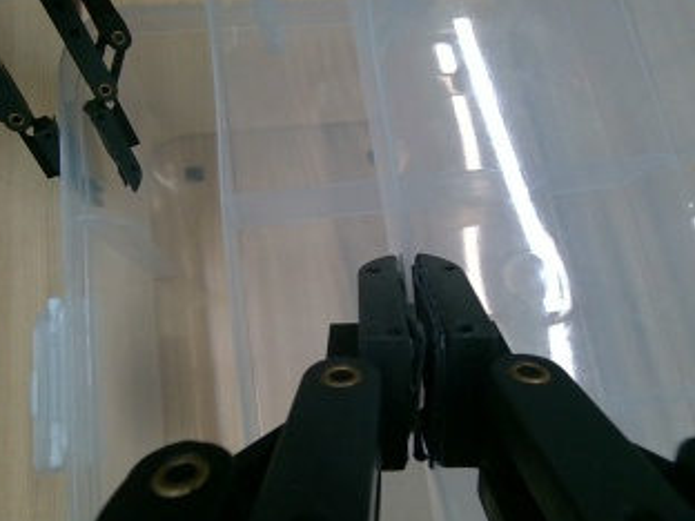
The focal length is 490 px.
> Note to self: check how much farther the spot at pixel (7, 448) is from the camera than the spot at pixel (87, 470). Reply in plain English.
The spot at pixel (7, 448) sits 8.0 cm further back.
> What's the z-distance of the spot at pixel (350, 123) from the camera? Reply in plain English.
Its depth is about 32.0 cm.
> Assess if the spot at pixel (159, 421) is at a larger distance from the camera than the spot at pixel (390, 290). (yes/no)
Yes.
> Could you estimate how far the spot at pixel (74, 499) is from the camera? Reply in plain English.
Roughly 17.8 cm from the viewpoint.
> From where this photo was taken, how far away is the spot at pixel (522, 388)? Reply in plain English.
Roughly 6.5 cm from the viewpoint.
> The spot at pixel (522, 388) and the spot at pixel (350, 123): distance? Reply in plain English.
Looks like 27.7 cm.
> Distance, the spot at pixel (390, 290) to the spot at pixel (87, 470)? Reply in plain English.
15.7 cm
